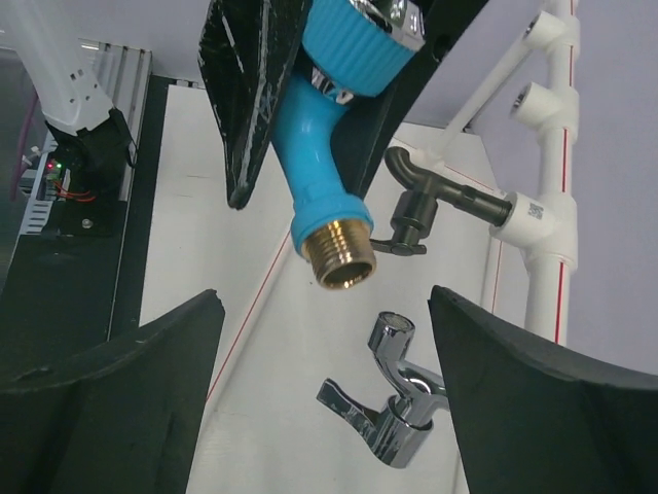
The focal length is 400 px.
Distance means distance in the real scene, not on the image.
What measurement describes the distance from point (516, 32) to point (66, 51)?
80.4cm

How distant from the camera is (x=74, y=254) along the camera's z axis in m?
0.554

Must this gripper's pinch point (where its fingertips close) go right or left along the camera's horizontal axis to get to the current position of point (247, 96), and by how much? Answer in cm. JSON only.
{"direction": "left", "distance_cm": 3.0}

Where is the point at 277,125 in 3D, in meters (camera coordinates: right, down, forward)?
(-0.018, -0.044, 0.138)

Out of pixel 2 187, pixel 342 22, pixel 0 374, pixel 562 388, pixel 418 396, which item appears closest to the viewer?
pixel 562 388

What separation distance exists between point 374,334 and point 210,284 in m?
0.438

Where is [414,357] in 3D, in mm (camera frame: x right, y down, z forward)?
(136, 168, 643)

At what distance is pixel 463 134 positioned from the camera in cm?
94.4

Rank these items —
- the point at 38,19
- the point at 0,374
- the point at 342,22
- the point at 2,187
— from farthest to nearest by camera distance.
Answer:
the point at 2,187 > the point at 0,374 > the point at 38,19 > the point at 342,22

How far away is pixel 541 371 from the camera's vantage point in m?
0.077

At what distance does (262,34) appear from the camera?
0.138 m

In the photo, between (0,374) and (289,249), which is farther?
(289,249)

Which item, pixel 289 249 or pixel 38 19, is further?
pixel 289 249

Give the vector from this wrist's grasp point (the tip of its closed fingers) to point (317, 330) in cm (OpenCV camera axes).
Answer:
(-1.8, 10.2, 46.3)

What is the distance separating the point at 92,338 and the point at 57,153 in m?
0.247

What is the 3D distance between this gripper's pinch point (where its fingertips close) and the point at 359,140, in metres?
0.061

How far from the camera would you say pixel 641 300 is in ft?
1.976

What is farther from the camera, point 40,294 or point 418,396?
point 40,294

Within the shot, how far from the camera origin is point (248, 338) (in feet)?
1.886

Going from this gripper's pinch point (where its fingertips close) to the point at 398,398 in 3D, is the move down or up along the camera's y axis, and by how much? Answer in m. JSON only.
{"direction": "down", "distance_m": 0.062}

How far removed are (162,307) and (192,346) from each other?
0.488 meters

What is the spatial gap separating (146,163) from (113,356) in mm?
658

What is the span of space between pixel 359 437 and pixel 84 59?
58.2cm

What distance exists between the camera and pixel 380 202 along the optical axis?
768 mm

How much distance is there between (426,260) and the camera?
739mm

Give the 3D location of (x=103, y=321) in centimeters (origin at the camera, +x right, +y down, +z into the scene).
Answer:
(-29.9, 9.1, 52.5)

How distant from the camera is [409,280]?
2.322 ft
